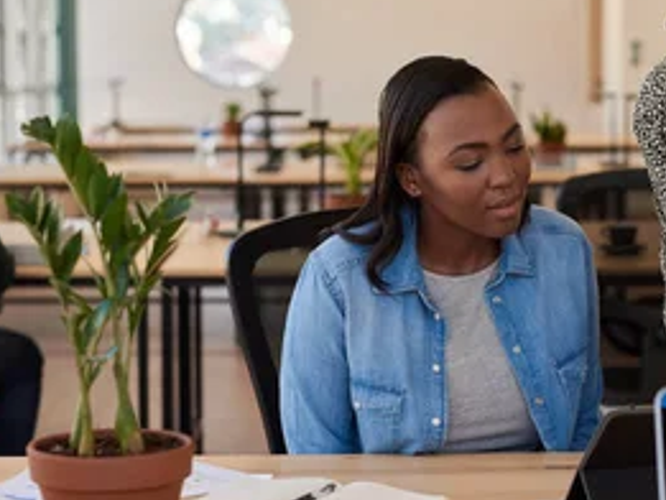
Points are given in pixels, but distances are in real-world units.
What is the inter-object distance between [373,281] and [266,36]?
14.5 m

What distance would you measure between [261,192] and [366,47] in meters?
7.78

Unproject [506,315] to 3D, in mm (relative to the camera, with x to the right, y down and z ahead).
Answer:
(226, 85, 2270)

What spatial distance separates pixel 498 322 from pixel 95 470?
80 centimetres

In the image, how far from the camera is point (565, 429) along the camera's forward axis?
2257 mm

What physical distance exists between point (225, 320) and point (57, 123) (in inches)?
276

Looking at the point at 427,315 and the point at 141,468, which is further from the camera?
the point at 427,315

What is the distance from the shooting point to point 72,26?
14931mm

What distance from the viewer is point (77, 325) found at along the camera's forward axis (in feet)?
5.37

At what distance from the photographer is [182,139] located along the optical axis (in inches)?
502

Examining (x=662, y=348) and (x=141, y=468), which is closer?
(x=141, y=468)

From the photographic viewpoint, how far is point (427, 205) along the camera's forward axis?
2314 mm

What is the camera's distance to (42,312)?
8419 millimetres

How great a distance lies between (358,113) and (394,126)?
14068 millimetres

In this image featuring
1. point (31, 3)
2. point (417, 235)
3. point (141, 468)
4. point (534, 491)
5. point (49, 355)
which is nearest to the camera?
point (141, 468)

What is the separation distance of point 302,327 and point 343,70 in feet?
46.7

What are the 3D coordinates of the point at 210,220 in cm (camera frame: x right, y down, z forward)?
(-38, -9, 536)

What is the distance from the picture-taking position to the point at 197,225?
5.35m

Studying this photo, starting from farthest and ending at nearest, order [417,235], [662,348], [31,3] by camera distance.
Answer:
1. [31,3]
2. [662,348]
3. [417,235]

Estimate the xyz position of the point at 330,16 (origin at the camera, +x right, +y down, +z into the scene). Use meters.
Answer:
(-0.02, -2.19, 16.41)

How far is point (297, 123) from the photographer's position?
620 inches

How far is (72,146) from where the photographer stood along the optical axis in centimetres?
159

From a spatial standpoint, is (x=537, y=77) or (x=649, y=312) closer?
(x=649, y=312)
